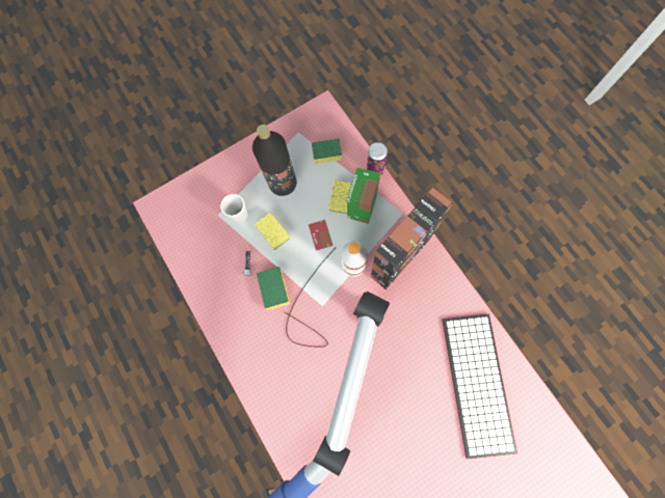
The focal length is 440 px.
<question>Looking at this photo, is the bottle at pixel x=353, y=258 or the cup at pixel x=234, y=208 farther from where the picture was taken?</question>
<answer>The cup</answer>
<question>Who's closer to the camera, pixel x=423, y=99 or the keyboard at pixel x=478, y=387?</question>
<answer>The keyboard at pixel x=478, y=387</answer>
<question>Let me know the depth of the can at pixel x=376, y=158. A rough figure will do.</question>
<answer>4 feet</answer>
